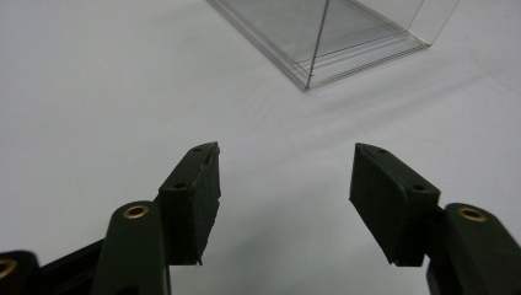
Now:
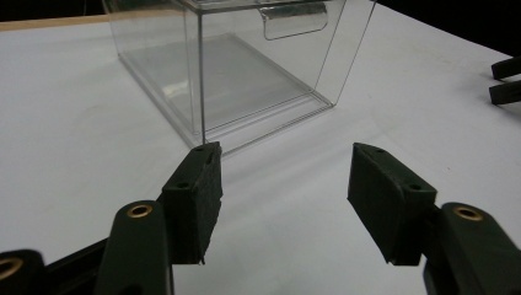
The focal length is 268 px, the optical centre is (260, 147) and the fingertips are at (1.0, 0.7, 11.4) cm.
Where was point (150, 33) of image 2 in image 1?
out of view
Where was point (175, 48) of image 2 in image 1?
out of view
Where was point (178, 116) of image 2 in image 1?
[273, 47]
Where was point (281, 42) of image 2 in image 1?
out of view
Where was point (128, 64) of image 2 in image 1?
[215, 2]
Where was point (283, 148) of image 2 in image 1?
[380, 82]
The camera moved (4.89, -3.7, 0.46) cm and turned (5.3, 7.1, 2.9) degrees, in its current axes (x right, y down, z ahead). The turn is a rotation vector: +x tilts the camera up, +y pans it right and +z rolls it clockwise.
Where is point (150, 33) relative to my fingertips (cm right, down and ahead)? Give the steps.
In image 1: out of view, so can't triangulate
Estimated depth ≈ 19.3 cm
Right of the camera = (x - centre x) × depth / focal length = (150 - 260) × 19.3 / 268 = -7.9 cm
Down from the camera = (y - centre y) × depth / focal length = (33 - 147) × 19.3 / 268 = -8.2 cm
Offset = (right, down, depth) - fingertips = (-7.9, -8.2, 19.3) - (1.0, 0.7, 11.4) = (-8.9, -8.9, 7.9) cm
Between the fingers? no
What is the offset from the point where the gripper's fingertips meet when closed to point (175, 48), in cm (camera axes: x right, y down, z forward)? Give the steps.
In image 1: out of view, so can't triangulate
Estimated depth ≈ 16.7 cm
Right of the camera = (x - centre x) × depth / focal length = (175 - 260) × 16.7 / 268 = -5.3 cm
Down from the camera = (y - centre y) × depth / focal length = (48 - 147) × 16.7 / 268 = -6.2 cm
Offset = (right, down, depth) - fingertips = (-5.3, -6.2, 16.7) - (1.0, 0.7, 11.4) = (-6.3, -6.9, 5.3) cm
Between the fingers? no
